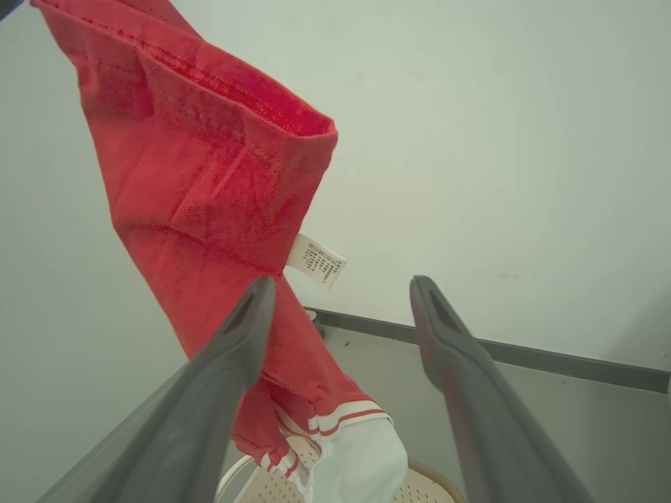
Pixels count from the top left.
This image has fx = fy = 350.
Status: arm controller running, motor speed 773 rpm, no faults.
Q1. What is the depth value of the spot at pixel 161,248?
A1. 17 cm

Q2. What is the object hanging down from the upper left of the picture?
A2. It is a red piece of fabric, apparently a garment, with white at its lower end.

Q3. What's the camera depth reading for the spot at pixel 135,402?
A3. 70 cm

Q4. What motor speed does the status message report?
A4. 773 rpm

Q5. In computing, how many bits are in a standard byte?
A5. Eight bits

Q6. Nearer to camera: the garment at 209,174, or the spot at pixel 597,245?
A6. The garment at 209,174

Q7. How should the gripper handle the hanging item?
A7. Pinch the fabric firmly without tugging hard

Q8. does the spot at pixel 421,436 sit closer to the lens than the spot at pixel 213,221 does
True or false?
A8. False

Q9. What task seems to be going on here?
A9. Handling laundry at a basket

